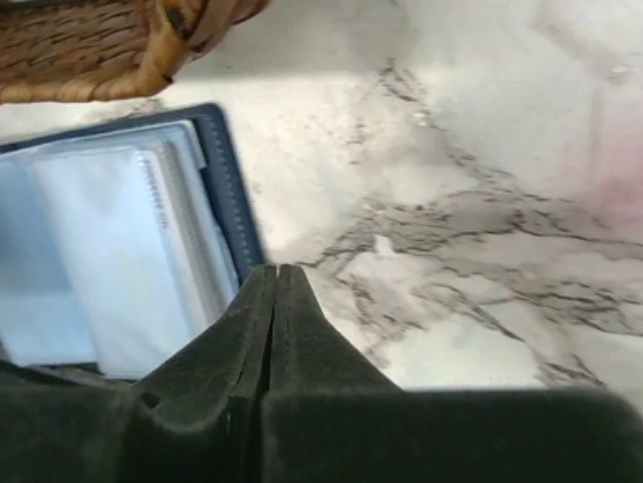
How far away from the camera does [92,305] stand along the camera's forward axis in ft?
0.832

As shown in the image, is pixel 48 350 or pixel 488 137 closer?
pixel 488 137

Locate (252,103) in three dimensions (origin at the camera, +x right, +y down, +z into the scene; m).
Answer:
(-0.022, -0.043, 0.196)

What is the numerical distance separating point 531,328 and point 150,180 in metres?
0.128

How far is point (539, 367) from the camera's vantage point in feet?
0.624

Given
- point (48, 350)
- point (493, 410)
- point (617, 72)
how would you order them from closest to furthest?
point (493, 410), point (617, 72), point (48, 350)

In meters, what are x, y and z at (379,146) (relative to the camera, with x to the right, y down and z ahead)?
(0.017, -0.027, 0.183)

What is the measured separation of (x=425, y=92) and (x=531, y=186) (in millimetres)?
37

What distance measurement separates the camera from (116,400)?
0.115ft

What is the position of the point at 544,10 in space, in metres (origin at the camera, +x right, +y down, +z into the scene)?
(0.053, -0.054, 0.148)

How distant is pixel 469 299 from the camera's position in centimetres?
19.1

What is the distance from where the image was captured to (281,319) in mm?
109

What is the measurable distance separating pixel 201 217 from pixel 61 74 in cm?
8.8

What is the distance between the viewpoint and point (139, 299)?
23.9cm

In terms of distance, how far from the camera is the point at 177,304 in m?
0.232

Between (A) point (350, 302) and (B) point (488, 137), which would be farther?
(A) point (350, 302)

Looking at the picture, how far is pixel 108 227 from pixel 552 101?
0.513 ft

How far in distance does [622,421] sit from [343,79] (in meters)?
0.155

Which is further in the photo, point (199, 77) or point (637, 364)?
point (199, 77)

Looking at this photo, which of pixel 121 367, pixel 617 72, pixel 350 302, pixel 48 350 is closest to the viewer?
pixel 617 72

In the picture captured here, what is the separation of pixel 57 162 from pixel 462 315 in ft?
0.495

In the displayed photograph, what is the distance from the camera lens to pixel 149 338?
9.68 inches

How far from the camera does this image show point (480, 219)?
0.178 metres
